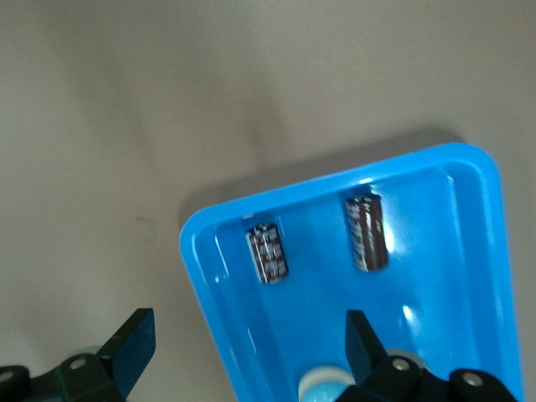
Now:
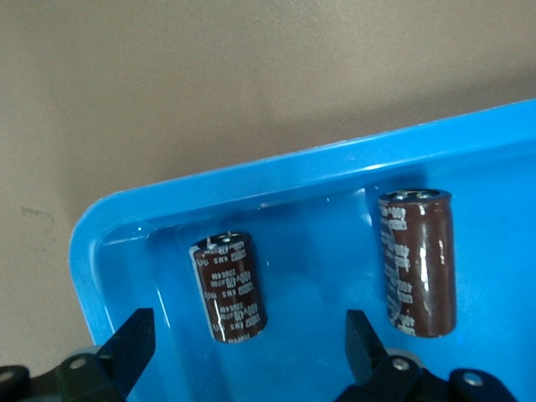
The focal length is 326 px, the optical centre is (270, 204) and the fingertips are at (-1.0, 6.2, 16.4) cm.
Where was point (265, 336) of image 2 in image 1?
[289, 278]
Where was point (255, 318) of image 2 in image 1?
[283, 269]
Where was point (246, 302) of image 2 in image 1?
[278, 260]
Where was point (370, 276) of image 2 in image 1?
[344, 242]
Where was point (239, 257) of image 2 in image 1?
[274, 237]
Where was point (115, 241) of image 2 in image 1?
[204, 233]
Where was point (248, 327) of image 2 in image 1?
[280, 274]
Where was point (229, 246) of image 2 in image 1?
[268, 231]
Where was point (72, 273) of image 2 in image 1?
[181, 252]
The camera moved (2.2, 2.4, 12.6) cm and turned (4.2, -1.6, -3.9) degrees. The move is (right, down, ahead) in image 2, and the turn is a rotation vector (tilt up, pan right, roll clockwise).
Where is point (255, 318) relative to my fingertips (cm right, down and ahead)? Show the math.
Match in image 1: (283, 269)
Lens distortion: small
Corrected for the turn = (283, 269) rotated by (-4.2, 1.6, 3.9) degrees = (287, 295)
Parallax in x = 287 - 255 = 32 px
Pixels from centre = 287 - 270 = 17 px
Depth = (focal length * move right - pixels from centre * move ahead) / parallax = (326 * 2.2 - 17 * 12.6) / 32 = (717.2 - 214.2) / 32 = 503 / 32 = 15.7 cm
Right of the camera = (x - centre x) * depth / focal length = (255 - 270) * 15.7 / 326 = -0.7 cm
Down from the camera = (y - centre y) * depth / focal length = (318 - 204) * 15.7 / 326 = 5.5 cm
From the fingertips = (right, down, depth) - fingertips = (-0.7, 5.5, 15.7) - (-1.0, 6.2, 16.4) = (0.3, -0.7, -0.7) cm
Would the fingertips close on that exact spot? yes
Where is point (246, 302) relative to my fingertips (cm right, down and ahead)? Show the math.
Match in image 1: (278, 260)
Lens distortion: small
Corrected for the turn = (278, 260) rotated by (-4.2, 1.6, 3.9) degrees = (283, 286)
Parallax in x = 283 - 246 = 37 px
Pixels from centre = 283 - 270 = 13 px
Depth = (focal length * move right - pixels from centre * move ahead) / parallax = (326 * 2.2 - 13 * 12.6) / 37 = (717.2 - 163.8) / 37 = 553.4 / 37 = 15.0 cm
Right of the camera = (x - centre x) * depth / focal length = (246 - 270) * 15.0 / 326 = -1.1 cm
Down from the camera = (y - centre y) * depth / focal length = (302 - 204) * 15.0 / 326 = 4.5 cm
From the fingertips = (right, down, depth) - fingertips = (-1.1, 4.5, 15.0) - (-1.0, 6.2, 16.4) = (-0.1, -1.7, -1.4) cm
Would the fingertips close on that exact spot? no
